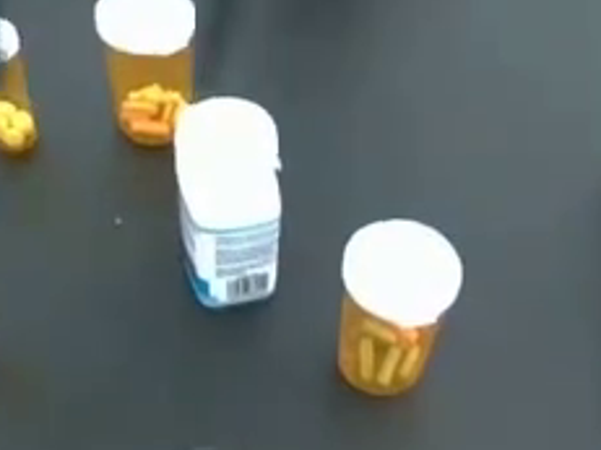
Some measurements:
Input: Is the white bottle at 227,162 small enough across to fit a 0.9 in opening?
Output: No.
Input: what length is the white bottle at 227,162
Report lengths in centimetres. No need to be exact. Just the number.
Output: 9
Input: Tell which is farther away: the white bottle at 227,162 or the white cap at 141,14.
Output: white cap
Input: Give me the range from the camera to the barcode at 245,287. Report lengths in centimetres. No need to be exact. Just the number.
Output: 37
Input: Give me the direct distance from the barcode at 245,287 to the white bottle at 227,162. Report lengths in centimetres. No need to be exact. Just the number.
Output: 7
